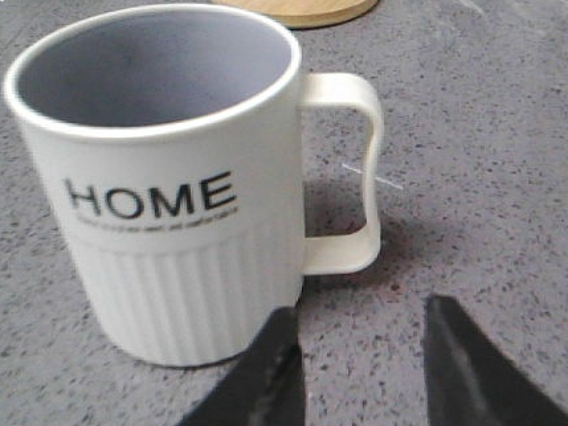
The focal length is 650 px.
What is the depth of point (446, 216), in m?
0.28
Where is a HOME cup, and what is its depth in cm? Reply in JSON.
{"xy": [158, 113], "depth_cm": 23.7}
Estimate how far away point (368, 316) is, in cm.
23.9
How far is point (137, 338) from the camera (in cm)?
21.4
